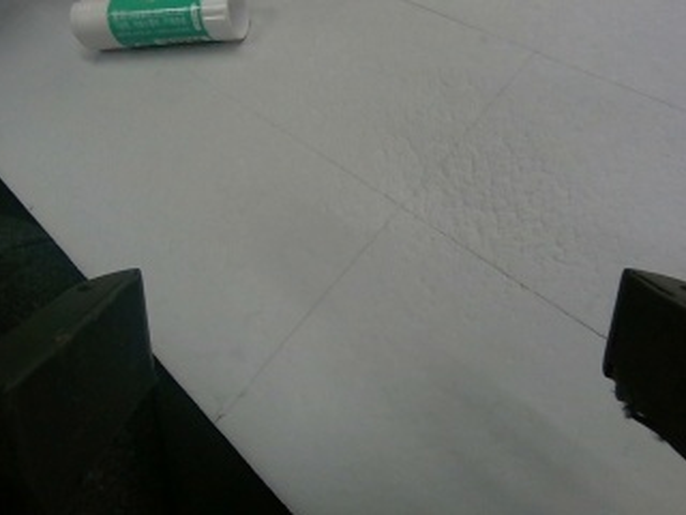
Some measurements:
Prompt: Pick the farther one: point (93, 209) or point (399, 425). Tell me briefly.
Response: When point (93, 209) and point (399, 425) are compared by camera distance, the farther is point (93, 209).

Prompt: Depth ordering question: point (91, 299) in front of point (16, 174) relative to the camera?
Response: Yes.

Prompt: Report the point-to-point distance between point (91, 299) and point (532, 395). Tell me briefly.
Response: Point (532, 395) lies at a distance from point (91, 299) of about 13.3 centimetres.

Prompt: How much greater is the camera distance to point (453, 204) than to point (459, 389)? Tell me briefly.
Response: Seen from the camera, point (453, 204) lies further off than point (459, 389) by about 2.6 centimetres.

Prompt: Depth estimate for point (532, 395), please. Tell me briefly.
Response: From the viewpoint of this photo, point (532, 395) is 15.1 centimetres away.

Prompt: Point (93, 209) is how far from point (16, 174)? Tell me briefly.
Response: From point (16, 174) to point (93, 209) it is 6.2 centimetres.

